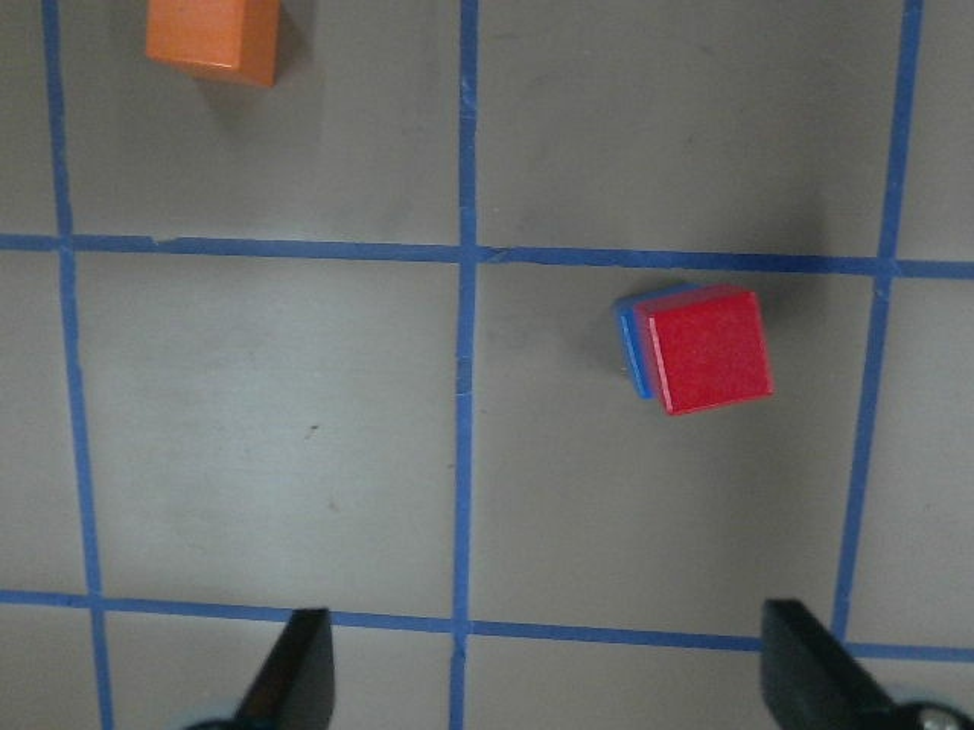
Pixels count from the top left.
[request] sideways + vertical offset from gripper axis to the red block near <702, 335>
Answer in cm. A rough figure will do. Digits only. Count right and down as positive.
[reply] [8, -5]
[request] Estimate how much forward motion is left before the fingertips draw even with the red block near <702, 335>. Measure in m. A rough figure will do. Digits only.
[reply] 0.17
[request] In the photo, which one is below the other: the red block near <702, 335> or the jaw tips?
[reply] the jaw tips
